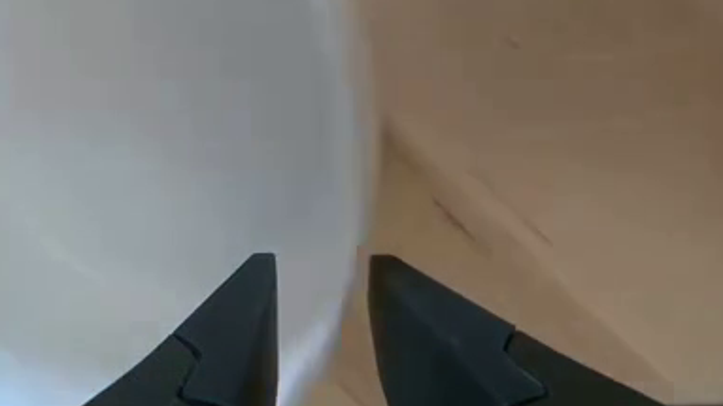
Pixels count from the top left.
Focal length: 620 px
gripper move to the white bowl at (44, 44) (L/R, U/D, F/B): left 7.8 cm, up 2.9 cm, forward 8.3 cm
